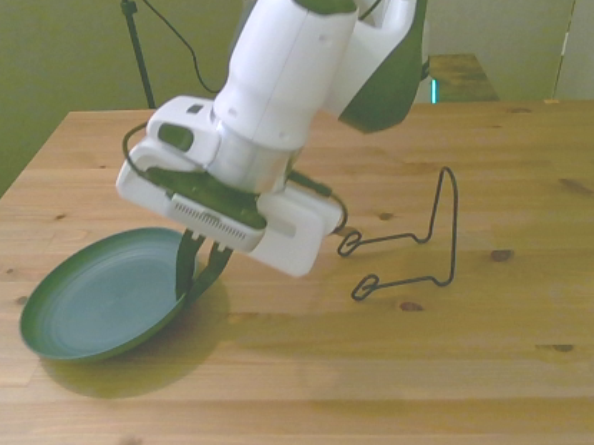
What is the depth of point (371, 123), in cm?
52.9
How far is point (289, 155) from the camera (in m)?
0.47
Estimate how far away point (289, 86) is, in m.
0.43
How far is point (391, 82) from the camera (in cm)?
51.2
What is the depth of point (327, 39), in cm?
42.2
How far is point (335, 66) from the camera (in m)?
0.44
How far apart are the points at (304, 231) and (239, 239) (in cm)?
6.3
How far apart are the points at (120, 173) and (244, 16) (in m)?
0.18
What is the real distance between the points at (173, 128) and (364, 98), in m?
0.17
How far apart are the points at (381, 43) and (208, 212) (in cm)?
22.4
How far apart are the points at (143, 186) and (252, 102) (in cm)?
15.1
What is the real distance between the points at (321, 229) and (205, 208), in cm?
10.9
